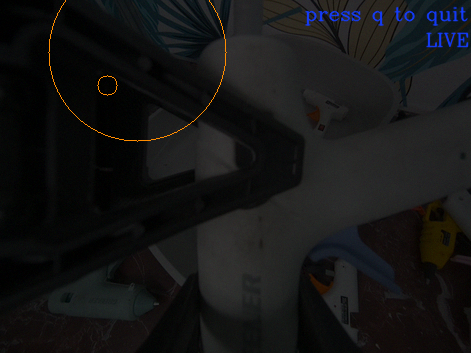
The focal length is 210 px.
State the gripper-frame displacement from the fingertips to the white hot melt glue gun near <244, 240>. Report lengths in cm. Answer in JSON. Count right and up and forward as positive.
{"right_cm": -0.1, "up_cm": 3.6, "forward_cm": -1.0}
